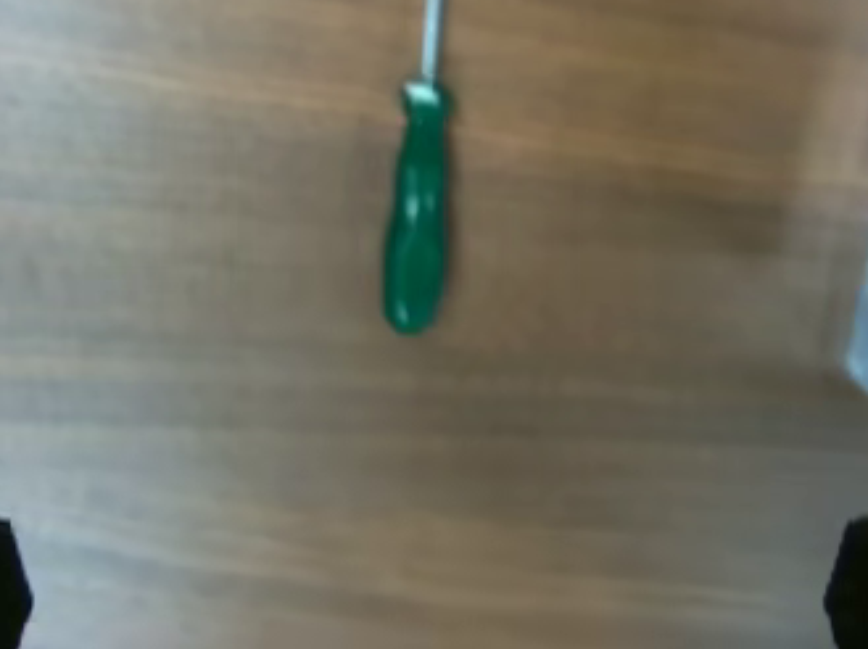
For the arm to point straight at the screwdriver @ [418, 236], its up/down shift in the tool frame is 0.03 meters down.
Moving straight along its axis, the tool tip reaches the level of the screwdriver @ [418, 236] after 0.15 meters.
